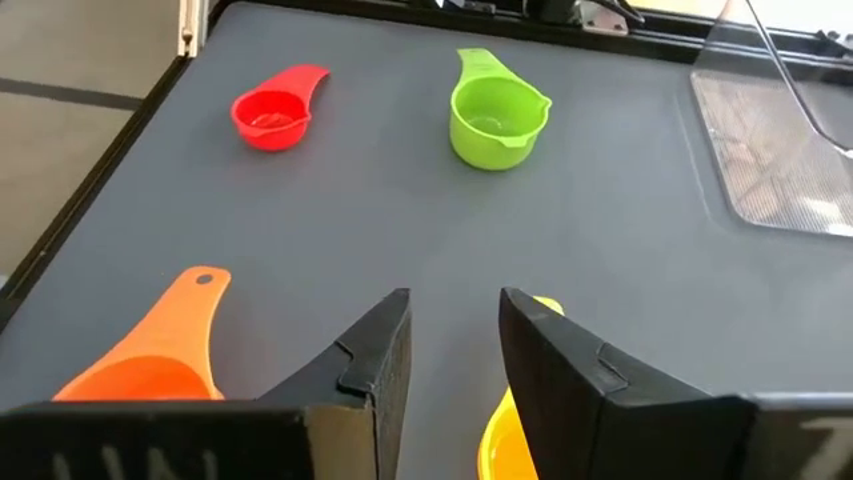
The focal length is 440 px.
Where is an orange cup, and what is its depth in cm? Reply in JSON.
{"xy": [155, 366], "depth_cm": 22.6}
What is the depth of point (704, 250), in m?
0.354
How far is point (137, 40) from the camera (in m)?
1.622
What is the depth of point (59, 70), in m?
1.506
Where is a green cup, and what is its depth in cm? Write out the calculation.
Pixel: (499, 107)
Opposite edges: (490, 170), (506, 68)
Size in the image = √((506 − 490)² + (170 − 68)²) = 103 px
True size ≈ 9.2 cm
Depth = focal length × true size ÷ size in the image = 440 × 9.2 ÷ 103 = 39.3 cm
